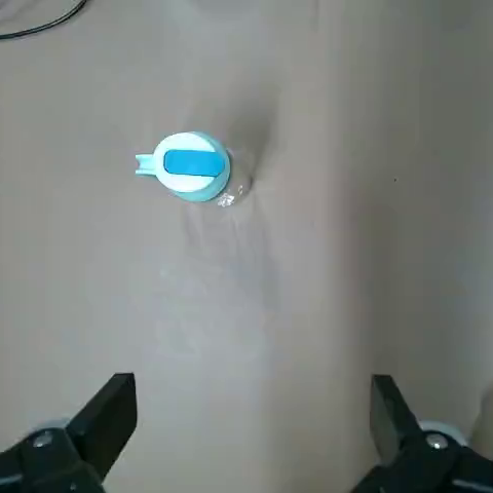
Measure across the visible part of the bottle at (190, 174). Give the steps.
True size ~ 6.1 cm
Endpoints: (181, 197), (208, 136)
Size in pixels = sqrt((208 - 181)**2 + (197 - 136)**2) = 67 px
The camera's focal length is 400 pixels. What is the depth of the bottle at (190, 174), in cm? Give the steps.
Distance = focal length * true size / size in pixels = 400 * 6.1 / 67 = 36.4 cm
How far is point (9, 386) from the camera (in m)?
0.586
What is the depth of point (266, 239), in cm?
55.8
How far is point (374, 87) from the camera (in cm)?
53.5
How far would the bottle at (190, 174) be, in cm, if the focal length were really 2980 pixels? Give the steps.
Distance = focal length * true size / size in pixels = 2980 * 6.1 / 67 = 271.3 cm
